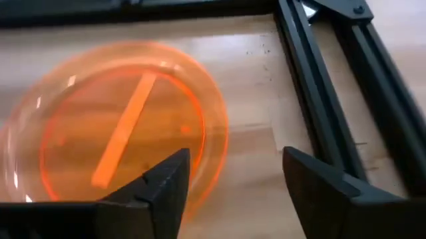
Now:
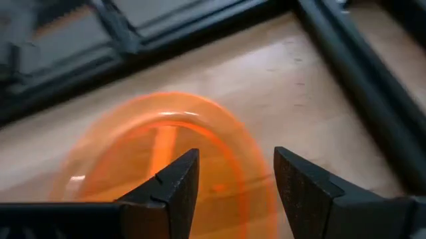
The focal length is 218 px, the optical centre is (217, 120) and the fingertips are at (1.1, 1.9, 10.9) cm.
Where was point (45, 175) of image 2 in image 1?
[13, 90]
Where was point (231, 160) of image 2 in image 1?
[199, 110]
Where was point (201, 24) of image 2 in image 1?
out of view
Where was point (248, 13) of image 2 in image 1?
[238, 3]
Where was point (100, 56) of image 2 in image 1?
out of view
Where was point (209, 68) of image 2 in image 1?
[198, 37]
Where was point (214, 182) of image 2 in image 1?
[181, 124]
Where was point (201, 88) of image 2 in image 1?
[188, 51]
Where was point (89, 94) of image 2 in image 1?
[79, 28]
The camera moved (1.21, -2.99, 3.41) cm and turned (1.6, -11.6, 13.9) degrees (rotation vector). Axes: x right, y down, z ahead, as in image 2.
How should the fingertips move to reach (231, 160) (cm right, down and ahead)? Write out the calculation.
Same point in image 1: (199, 110)
Lens distortion: small
Without the rotation = (199, 110) rotated by (-1.6, 11.6, -13.9) degrees = (242, 115)
Parallax in y = 115 − 160 = -45 px
Pixels from centre = 115 − 120 = -5 px
Depth = (focal length × move down − pixels from centre × move ahead) ÷ parallax = (218 × (-2.99) − (-5) × 3.41) ÷ (-45) = (-651.82 − (-17.05)) ÷ (-45) = -634.77 ÷ (-45) = 14.1 cm
Right of the camera = (x − centre x) × depth ÷ focal length = (231 − 217) × 14.1 ÷ 218 = 0.9 cm
Down from the camera = (y − centre y) × depth ÷ focal length = (160 − 120) × 14.1 ÷ 218 = 2.6 cm
Offset = (right, down, depth) − fingertips = (0.9, 2.6, 14.1) − (1.1, 1.9, 10.9) = (-0.2, 0.7, 3.2) cm
Is that point where the fingertips would close? no
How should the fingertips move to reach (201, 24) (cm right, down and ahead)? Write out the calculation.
Same point in image 1: out of view, so can't triangulate
Depth by eye ≈ 17.8 cm
Right of the camera = (x − centre x) × depth ÷ focal length = (201 − 217) × 17.8 ÷ 218 = -1.3 cm
Down from the camera = (y − centre y) × depth ÷ focal length = (24 − 120) × 17.8 ÷ 218 = -7.8 cm
Offset = (right, down, depth) − fingertips = (-1.3, -7.8, 17.8) − (1.1, 1.9, 10.9) = (-2.4, -9.7, 6.9) cm
Is that point where the fingertips would close? no
